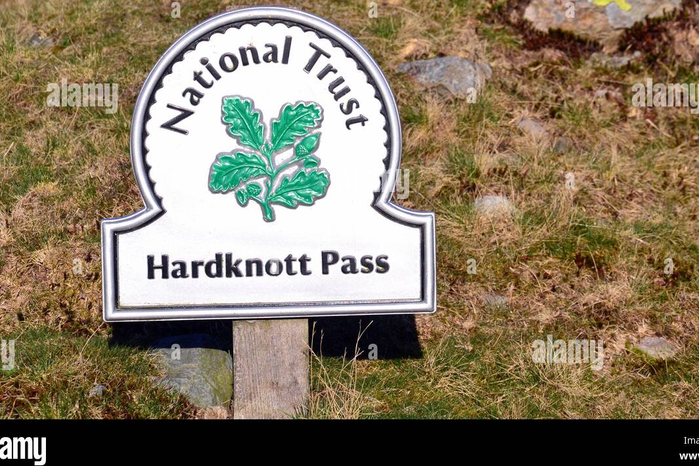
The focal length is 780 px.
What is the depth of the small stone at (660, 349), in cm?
569.5
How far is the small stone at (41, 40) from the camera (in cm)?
819.5
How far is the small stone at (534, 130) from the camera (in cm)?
744.9
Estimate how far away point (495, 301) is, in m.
6.01
